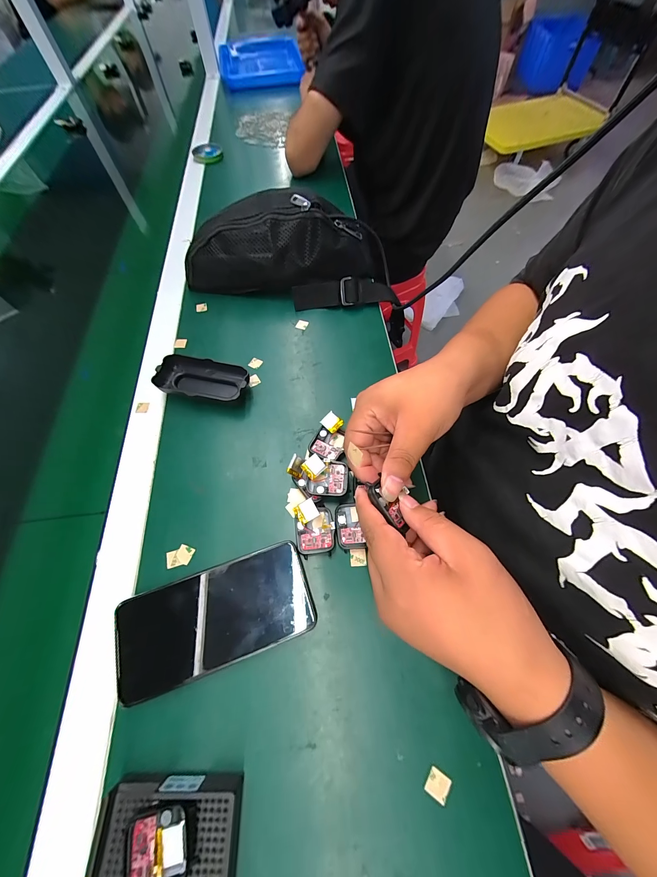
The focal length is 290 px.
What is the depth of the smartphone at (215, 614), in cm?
25.6
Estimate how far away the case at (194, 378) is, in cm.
36.8
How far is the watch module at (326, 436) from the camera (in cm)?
33.5
